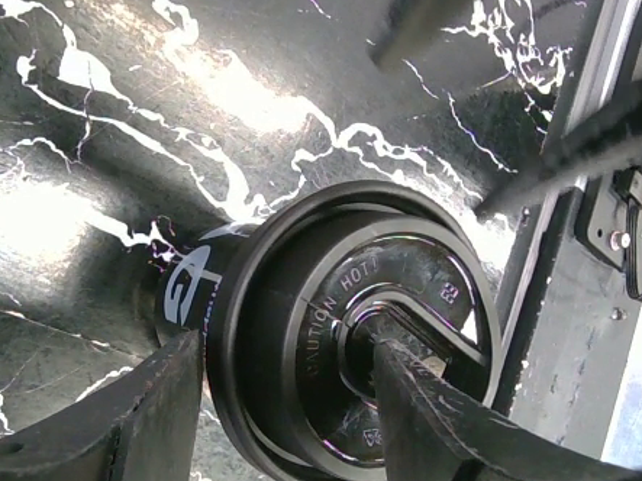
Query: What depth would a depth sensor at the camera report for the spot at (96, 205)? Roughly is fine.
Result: 21 cm
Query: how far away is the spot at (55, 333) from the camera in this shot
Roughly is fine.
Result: 20 cm
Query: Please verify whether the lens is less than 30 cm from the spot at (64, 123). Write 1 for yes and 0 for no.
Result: 1
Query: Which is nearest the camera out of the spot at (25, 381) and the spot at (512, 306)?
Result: The spot at (25, 381)
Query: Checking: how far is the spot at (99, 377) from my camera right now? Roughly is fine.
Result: 21 cm
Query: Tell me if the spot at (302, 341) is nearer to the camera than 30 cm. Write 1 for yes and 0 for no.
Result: 1
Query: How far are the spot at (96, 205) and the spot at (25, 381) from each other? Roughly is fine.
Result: 7 cm
